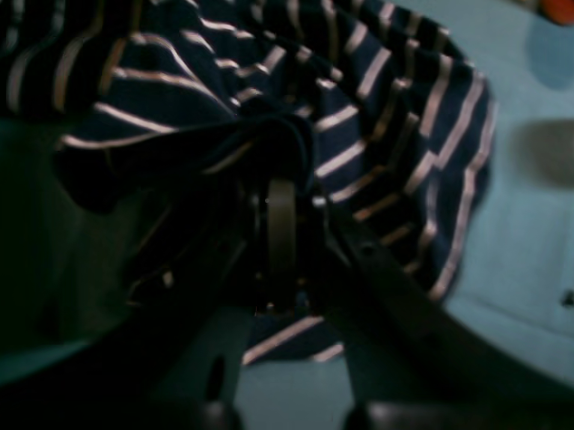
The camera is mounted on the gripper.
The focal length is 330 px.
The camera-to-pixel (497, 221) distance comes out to 0.294 m.
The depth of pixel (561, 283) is 0.296 m.
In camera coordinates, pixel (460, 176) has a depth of 0.232 m.
